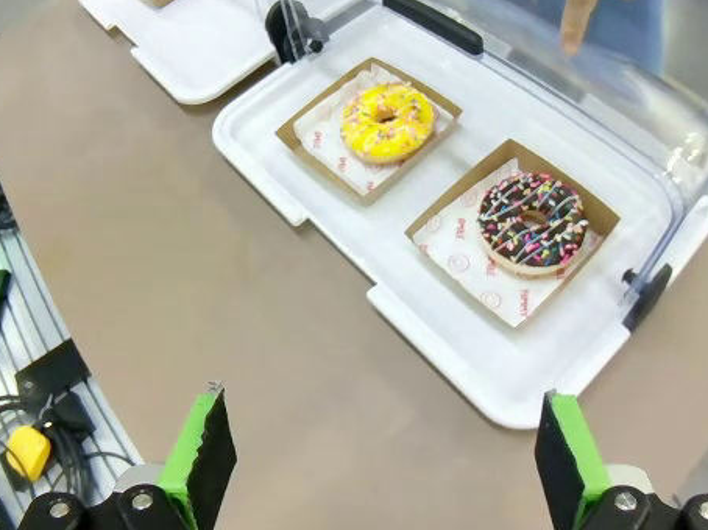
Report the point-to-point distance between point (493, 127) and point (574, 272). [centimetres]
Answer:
18.2
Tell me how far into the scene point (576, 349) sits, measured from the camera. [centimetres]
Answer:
43.4
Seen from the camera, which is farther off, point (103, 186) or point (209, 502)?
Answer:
point (103, 186)
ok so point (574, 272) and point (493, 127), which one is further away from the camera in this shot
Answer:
point (493, 127)
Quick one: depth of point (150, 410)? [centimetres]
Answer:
48.1
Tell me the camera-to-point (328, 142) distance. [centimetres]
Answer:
56.9
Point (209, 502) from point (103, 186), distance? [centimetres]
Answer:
58.0
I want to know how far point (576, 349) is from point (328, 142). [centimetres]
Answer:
31.6
